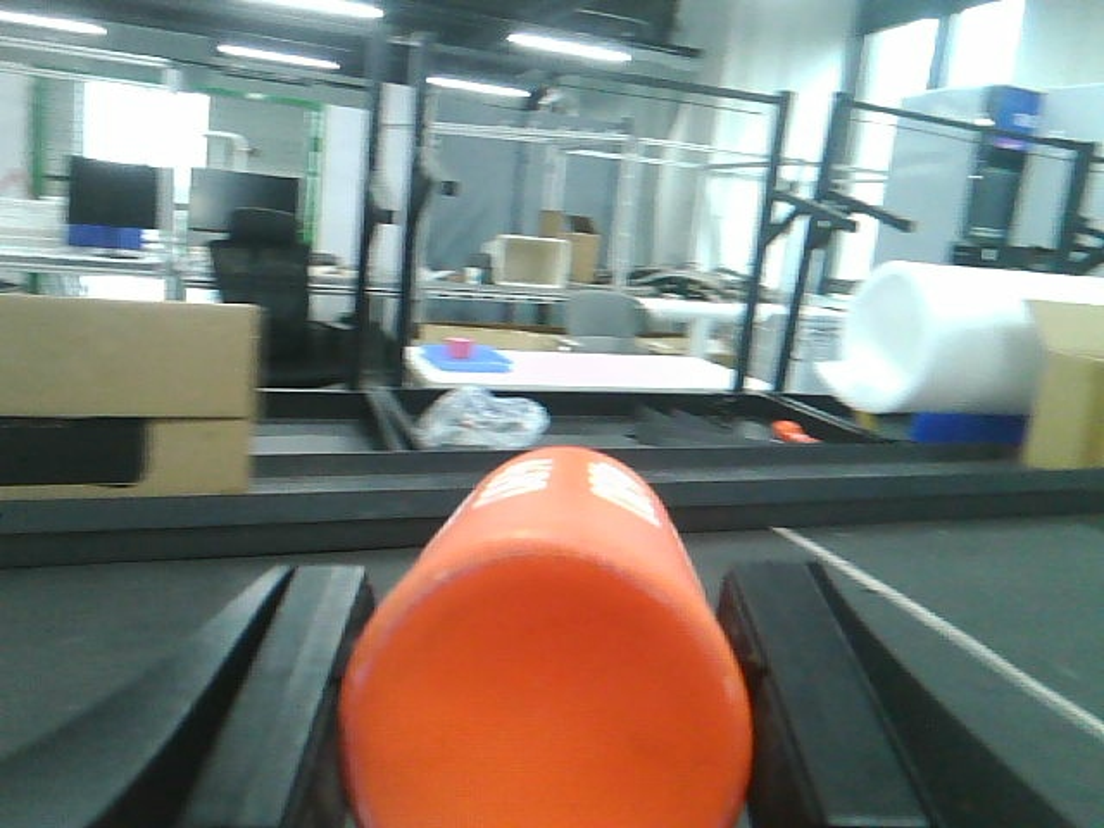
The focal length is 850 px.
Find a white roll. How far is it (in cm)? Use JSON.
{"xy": [940, 337], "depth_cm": 163.1}
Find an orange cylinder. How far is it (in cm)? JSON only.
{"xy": [549, 673], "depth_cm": 10.5}
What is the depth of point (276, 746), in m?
0.085
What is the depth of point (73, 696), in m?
0.676
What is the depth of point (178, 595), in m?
0.860
